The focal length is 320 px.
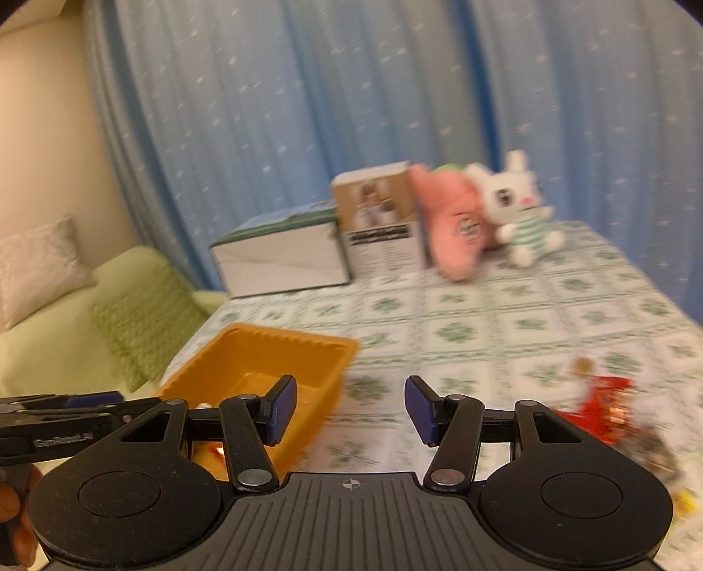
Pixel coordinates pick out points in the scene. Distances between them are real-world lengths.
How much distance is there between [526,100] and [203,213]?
3.886 ft

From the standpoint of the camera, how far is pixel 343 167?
2.920 feet

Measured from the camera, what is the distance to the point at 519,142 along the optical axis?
1.884 ft

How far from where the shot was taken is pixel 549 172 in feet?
1.911

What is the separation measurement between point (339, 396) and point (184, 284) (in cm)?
116.5

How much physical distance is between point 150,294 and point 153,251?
12.13 inches

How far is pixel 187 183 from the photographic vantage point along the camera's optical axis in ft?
3.741

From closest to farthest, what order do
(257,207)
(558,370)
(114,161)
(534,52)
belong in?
(558,370) → (534,52) → (257,207) → (114,161)

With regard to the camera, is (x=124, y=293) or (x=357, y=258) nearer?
(x=357, y=258)

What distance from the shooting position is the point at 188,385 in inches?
14.75

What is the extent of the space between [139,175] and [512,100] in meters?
1.436

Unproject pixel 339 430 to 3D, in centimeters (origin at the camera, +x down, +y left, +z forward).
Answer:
(13.2, 1.1, 32.7)

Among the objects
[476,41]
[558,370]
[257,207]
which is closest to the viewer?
[558,370]

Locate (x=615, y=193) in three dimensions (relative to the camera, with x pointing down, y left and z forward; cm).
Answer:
(-27.0, -64.2, 56.8)

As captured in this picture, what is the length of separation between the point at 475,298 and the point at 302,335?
25.7cm

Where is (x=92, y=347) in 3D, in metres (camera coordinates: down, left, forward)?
(0.167, 1.005, 0.989)

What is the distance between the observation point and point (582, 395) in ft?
0.870

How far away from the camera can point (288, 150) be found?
86.5cm

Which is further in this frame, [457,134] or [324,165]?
[324,165]

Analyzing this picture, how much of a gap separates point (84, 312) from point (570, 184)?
161.0 cm

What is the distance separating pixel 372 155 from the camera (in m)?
0.793

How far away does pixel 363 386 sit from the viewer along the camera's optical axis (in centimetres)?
37.5

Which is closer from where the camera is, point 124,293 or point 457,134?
point 457,134
